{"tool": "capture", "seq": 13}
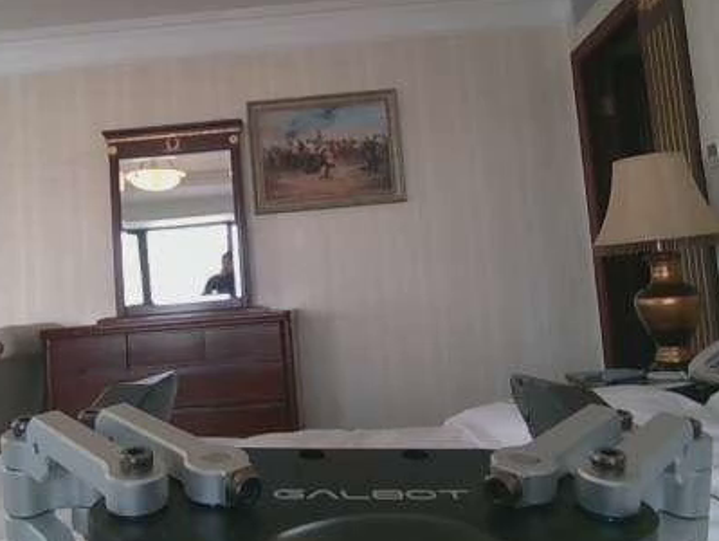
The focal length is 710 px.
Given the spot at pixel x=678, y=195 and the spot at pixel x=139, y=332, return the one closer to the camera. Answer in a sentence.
The spot at pixel x=678, y=195 is nearer the lens.
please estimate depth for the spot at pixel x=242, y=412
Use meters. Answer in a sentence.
I'd estimate 3.08 m.
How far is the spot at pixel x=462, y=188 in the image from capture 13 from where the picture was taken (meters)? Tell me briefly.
About 3.59 m.
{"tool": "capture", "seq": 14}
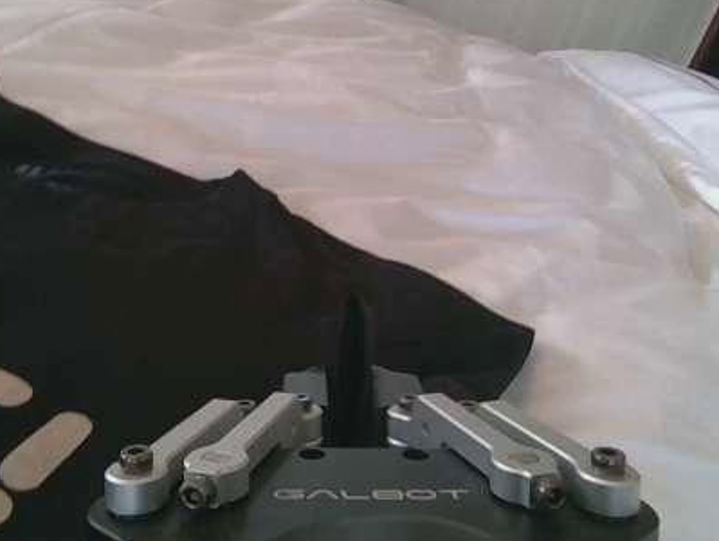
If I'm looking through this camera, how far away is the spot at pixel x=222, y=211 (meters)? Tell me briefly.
Looks like 0.36 m.
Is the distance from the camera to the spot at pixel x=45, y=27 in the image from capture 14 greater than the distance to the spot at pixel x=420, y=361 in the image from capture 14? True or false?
True
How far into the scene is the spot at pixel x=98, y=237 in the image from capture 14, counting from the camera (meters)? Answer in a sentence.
The spot at pixel x=98, y=237 in the image from capture 14 sits about 0.30 m away.
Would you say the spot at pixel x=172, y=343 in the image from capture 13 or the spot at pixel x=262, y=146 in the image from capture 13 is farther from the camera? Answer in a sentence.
The spot at pixel x=262, y=146 in the image from capture 13 is the farther one.
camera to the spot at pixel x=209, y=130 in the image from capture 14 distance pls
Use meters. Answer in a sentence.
The depth is 0.45 m.
